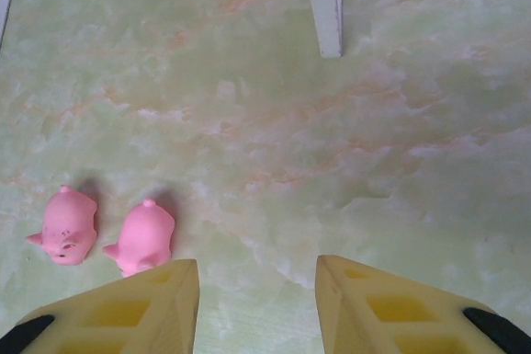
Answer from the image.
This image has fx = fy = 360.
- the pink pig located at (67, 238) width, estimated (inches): 1.4
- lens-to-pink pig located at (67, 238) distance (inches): 8.5
